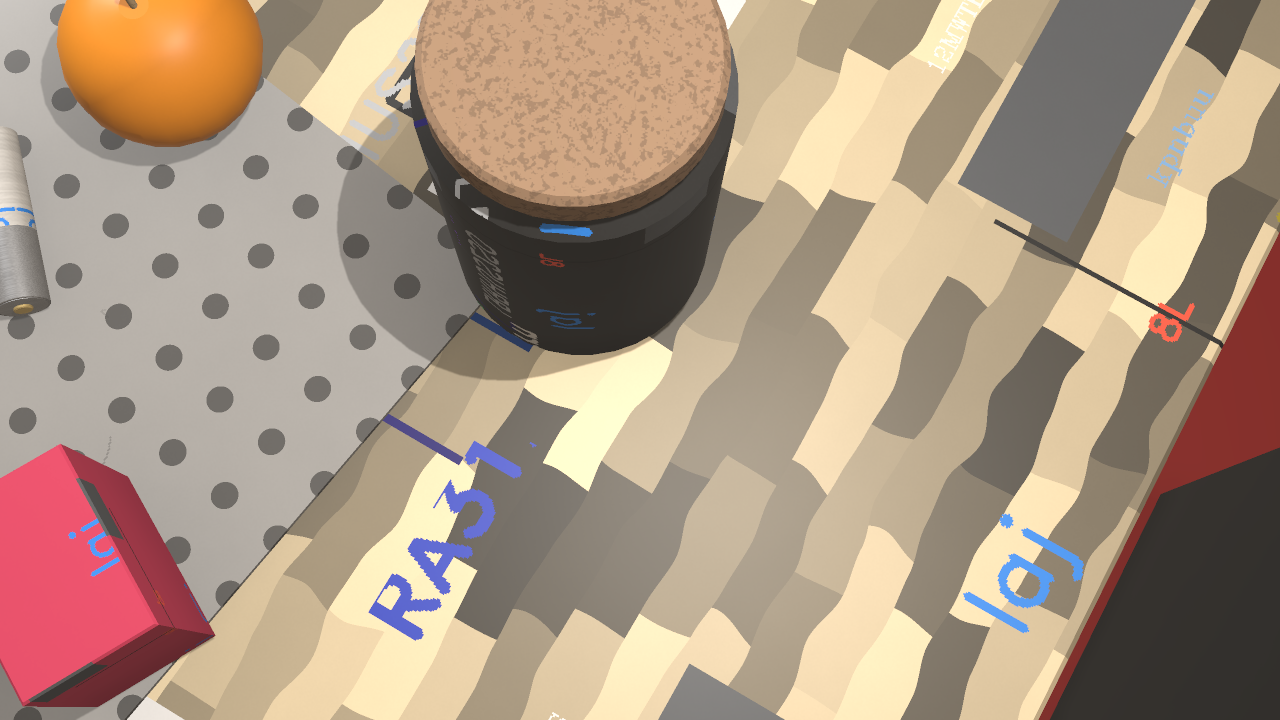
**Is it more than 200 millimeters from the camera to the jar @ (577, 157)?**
Yep.

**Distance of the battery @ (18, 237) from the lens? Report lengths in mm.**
492

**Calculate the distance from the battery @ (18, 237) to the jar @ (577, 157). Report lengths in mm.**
236

